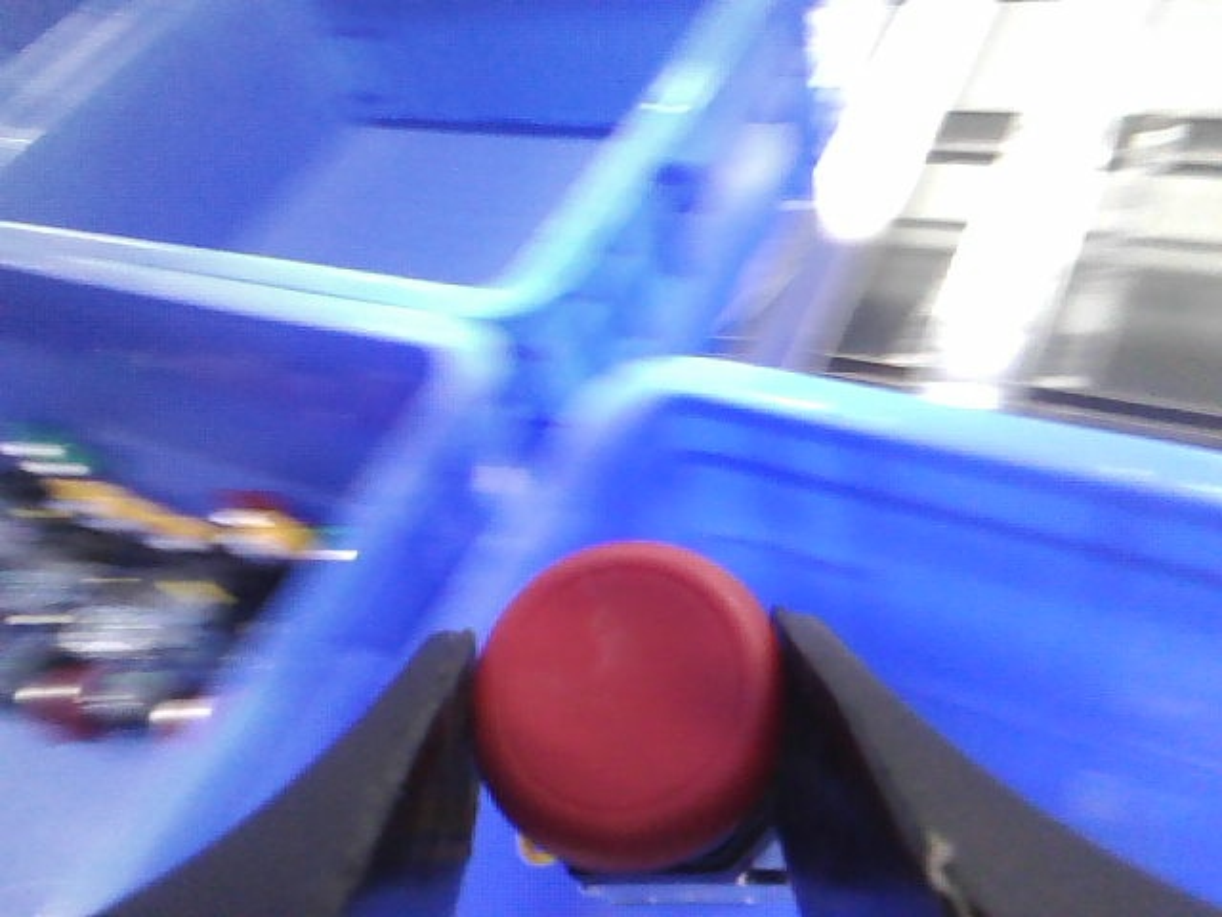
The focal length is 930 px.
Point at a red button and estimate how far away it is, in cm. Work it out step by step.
Pixel: (631, 669)
Edges: (627, 543), (627, 870)
Size in the image = 870 - 543 = 327 px
Actual size ≈ 3.5 cm
Depth = focal length · actual size / size in the image = 930 · 3.5 / 327 = 10.0 cm
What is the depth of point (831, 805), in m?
0.089
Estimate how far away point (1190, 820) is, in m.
0.296
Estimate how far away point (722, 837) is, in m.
0.098
